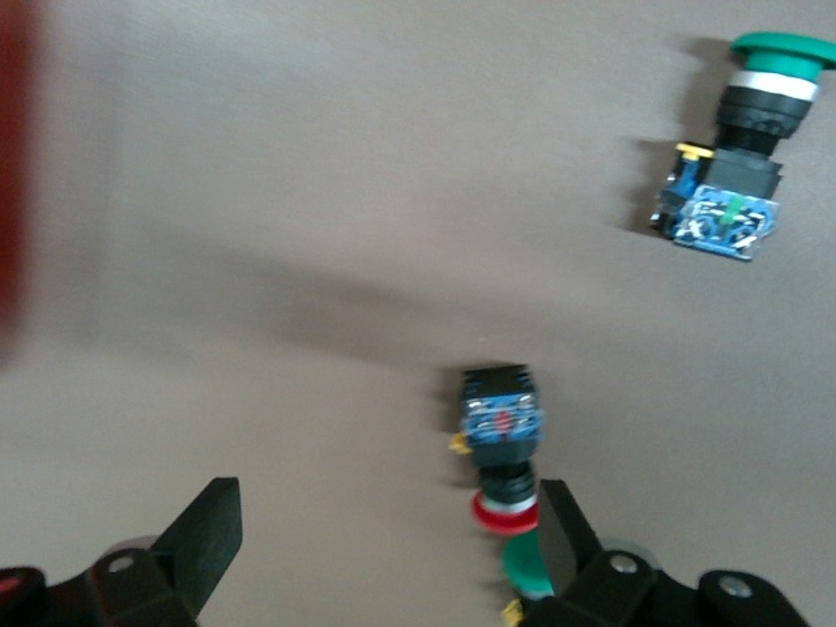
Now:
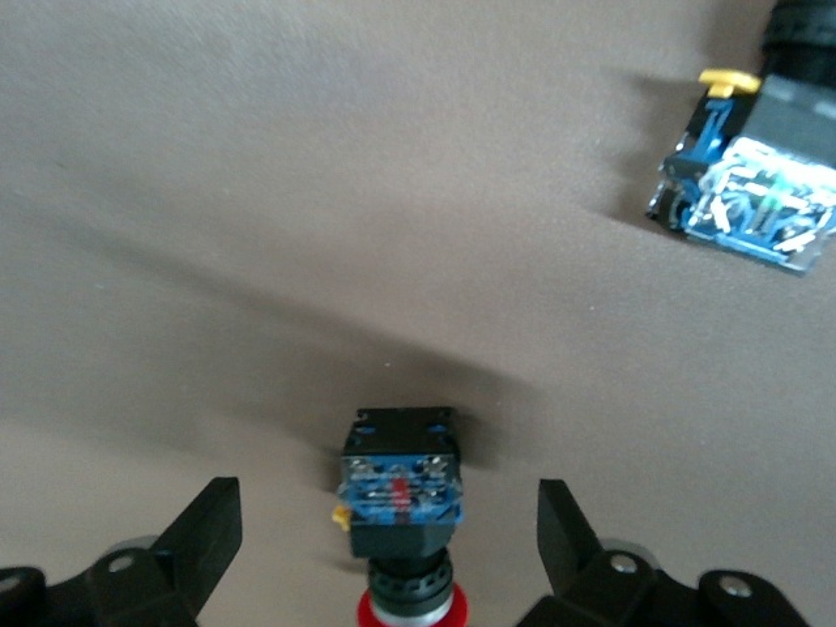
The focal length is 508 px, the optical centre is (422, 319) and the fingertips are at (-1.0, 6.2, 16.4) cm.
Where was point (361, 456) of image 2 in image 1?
[475, 399]
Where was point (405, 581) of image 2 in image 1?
[507, 481]
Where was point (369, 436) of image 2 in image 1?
[477, 387]
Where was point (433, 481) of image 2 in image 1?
[524, 411]
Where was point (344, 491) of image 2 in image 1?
[464, 424]
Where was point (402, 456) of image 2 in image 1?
[503, 396]
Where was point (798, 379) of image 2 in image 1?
[761, 326]
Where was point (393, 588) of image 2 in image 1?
[500, 485]
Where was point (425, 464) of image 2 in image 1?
[518, 400]
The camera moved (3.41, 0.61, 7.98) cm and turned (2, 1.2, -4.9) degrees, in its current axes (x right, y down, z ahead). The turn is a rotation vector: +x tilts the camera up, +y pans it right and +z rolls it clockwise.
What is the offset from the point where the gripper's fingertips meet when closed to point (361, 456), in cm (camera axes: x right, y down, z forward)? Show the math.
Match in image 1: (475, 399)
Lens distortion: small
Corrected for the turn = (475, 399) rotated by (-2, -1.2, 4.9) degrees = (457, 421)
Disparity in x = 457 - 361 = 96 px
Pixels from centre = 457 - 422 = 35 px
Depth = (focal length * move right - pixels from centre * move ahead) / disparity = (508 * 3.41 - 35 * 7.98) / 96 = (1732.28 - 279.3) / 96 = 1452.98 / 96 = 15.1 cm
Right of the camera = (x - centre x) * depth / focal length = (361 - 422) * 15.1 / 508 = -1.8 cm
Down from the camera = (y - centre y) * depth / focal length = (456 - 319) * 15.1 / 508 = 4.1 cm
From the fingertips = (right, down, depth) - fingertips = (-1.8, 4.1, 15.1) - (-1.0, 6.2, 16.4) = (-0.8, -2.1, -1.3) cm
Between the fingers? no
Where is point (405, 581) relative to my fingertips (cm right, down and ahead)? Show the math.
Match in image 1: (507, 481)
Lens distortion: small
Corrected for the turn = (507, 481) rotated by (-2, -1.2, 4.9) degrees = (482, 507)
Disparity in x = 482 - 405 = 77 px
Pixels from centre = 482 - 422 = 60 px
Depth = (focal length * move right - pixels from centre * move ahead) / disparity = (508 * 3.41 - 60 * 7.98) / 77 = (1732.28 - 478.8) / 77 = 1253.48 / 77 = 16.3 cm
Right of the camera: about -0.5 cm
Down from the camera: about 8.6 cm
From the fingertips = (right, down, depth) - fingertips = (-0.5, 8.6, 16.3) - (-1.0, 6.2, 16.4) = (0.5, 2.4, -0.1) cm
Between the fingers? no
